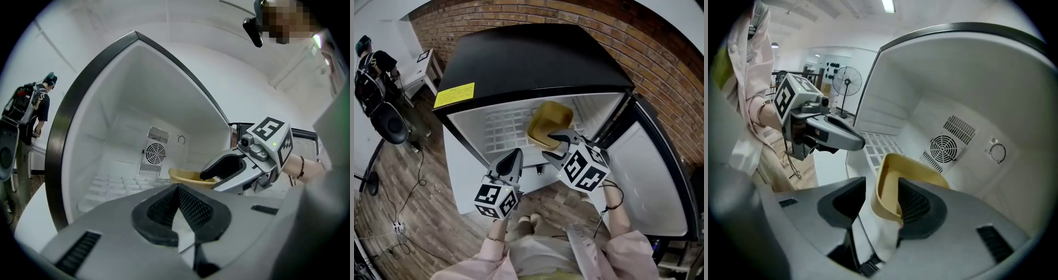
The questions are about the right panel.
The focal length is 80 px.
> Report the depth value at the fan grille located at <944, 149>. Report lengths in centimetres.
~20.8 cm
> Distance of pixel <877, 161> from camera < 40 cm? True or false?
true
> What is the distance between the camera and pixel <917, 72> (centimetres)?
~15.7 cm
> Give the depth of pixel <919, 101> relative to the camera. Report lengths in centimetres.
~28.7 cm
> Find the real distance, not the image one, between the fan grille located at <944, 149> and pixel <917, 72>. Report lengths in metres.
~0.218 m
